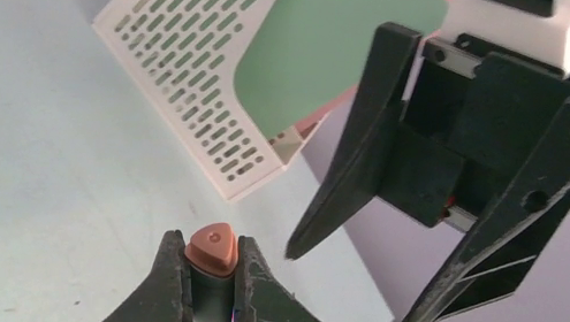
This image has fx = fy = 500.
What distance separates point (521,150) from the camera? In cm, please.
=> 23.4 centimeters
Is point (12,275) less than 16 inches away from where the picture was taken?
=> yes
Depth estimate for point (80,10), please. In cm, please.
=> 53.4 centimeters
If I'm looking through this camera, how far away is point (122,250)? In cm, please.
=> 41.5 centimeters
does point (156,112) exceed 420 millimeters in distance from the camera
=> yes
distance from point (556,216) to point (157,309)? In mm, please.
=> 202 millimeters
